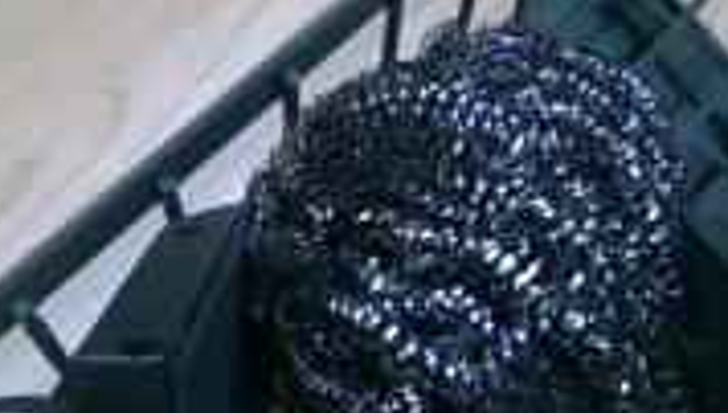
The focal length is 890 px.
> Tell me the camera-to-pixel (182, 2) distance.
27.2 centimeters
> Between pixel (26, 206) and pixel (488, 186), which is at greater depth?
pixel (26, 206)
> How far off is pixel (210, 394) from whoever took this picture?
8.3 centimeters
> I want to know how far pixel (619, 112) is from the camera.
9.7 centimeters
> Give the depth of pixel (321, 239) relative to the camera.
9.2 centimeters
